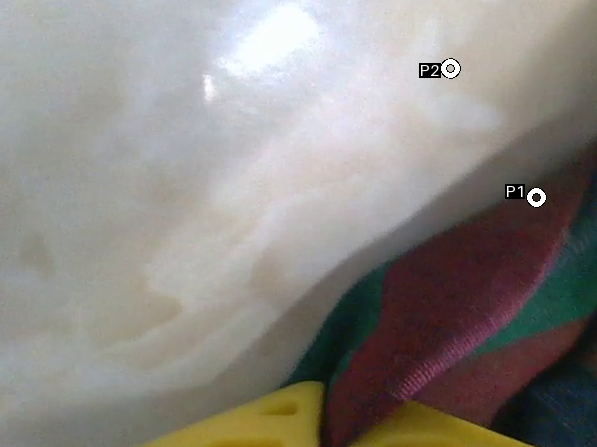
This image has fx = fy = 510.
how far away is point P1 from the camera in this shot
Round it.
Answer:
Point P1 sits 4 in from the camera.
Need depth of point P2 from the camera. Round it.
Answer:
The depth of point P2 is 4 in.
